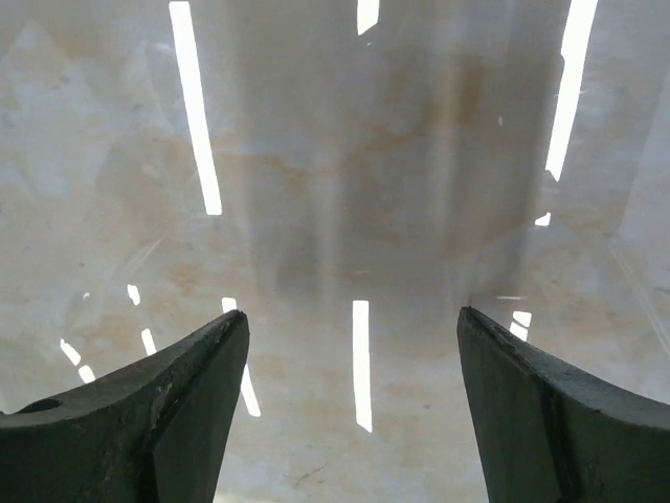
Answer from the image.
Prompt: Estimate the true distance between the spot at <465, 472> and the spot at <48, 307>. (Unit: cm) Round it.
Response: 19

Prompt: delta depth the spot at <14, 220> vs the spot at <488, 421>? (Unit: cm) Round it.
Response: 6

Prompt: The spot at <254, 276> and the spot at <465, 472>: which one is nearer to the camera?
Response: spot at <254, 276>

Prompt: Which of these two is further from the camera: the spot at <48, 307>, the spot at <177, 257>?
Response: spot at <48, 307>

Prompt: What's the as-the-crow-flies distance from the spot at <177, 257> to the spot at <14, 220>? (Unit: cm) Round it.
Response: 6

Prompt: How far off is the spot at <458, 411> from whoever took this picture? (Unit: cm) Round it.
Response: 18

